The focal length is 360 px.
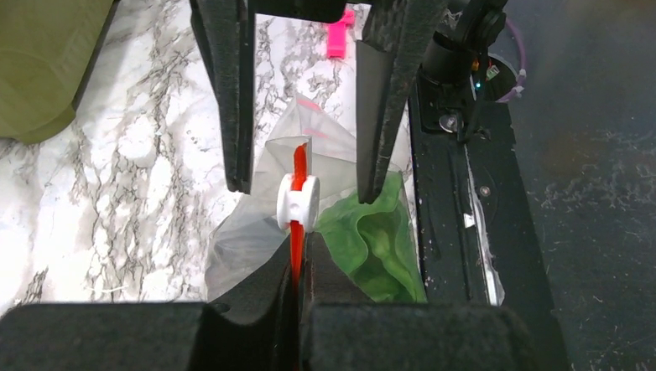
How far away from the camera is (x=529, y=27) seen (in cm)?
56.3

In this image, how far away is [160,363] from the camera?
1.17 inches

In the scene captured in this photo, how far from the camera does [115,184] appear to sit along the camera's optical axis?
405 millimetres

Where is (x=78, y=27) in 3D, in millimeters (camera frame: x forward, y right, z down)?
(449, -313, -199)

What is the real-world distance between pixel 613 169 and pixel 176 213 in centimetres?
50.7

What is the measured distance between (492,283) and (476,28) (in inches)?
10.57

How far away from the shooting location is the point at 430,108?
0.466m

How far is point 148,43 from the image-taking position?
52.7cm

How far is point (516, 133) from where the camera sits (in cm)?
45.6

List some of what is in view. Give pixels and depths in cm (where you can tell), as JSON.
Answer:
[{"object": "missed slider", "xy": [298, 200], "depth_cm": 11.3}, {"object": "zipper", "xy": [299, 161]}, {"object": "bag", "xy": [247, 232], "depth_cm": 37.3}]

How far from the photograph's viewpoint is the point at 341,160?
42.5 cm

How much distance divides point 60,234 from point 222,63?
381mm

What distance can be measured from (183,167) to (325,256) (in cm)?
35.3

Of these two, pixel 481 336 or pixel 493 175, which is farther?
pixel 493 175

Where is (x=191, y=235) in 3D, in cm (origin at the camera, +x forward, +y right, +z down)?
(37.8, -14.4, 5.3)

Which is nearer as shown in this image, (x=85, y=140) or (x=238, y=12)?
(x=238, y=12)

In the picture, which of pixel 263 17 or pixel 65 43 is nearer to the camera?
pixel 65 43

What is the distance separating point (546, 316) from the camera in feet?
1.128
